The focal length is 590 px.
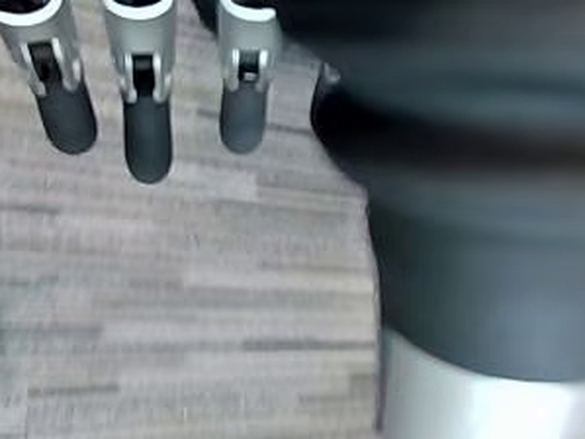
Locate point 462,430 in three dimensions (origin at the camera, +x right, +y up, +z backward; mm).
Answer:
(20, -26, -74)

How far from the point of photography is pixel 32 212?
0.57 m

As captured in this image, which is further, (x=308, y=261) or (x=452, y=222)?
(x=308, y=261)

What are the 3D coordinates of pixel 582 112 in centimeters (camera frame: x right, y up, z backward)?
(2.3, 0.8, -5.3)

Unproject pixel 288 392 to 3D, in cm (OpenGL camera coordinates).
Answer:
(-0.5, -21.2, -71.6)

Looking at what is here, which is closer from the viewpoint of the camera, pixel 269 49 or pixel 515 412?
pixel 515 412

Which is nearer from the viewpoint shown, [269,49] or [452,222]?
[452,222]

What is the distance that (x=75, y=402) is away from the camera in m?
0.56

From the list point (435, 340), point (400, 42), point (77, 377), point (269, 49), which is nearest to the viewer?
point (400, 42)

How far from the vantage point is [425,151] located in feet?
0.19

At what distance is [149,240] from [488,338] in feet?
1.96

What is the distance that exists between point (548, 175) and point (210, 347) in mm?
636

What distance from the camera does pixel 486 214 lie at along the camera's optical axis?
59mm

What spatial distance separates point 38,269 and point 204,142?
0.812 feet

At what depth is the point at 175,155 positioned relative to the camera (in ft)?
2.21

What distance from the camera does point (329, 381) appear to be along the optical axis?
29.73 inches

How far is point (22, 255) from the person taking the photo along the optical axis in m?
0.56

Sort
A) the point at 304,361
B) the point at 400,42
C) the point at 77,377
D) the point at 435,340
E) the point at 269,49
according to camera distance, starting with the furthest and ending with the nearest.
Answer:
the point at 304,361 > the point at 77,377 > the point at 269,49 > the point at 435,340 > the point at 400,42

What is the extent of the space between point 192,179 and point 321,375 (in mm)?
295

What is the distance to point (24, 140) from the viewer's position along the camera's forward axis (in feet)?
1.89

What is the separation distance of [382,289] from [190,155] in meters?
0.63

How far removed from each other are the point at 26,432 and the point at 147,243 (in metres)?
0.23

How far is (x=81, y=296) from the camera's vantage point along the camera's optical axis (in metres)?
0.58
